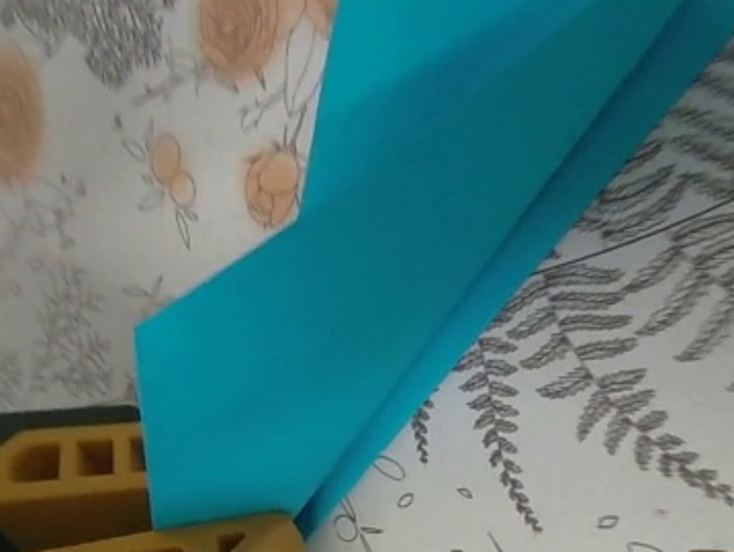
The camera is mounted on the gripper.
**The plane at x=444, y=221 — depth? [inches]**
I'd say 5.2 in.

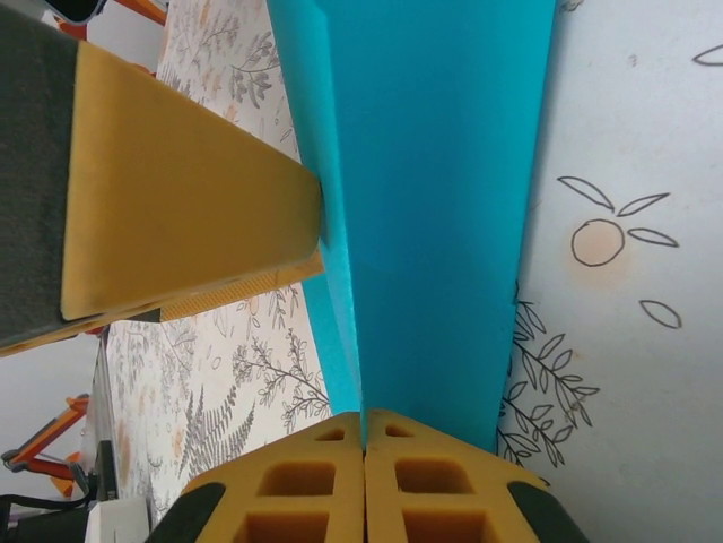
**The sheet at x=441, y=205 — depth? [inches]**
I'd say 3.2 in.

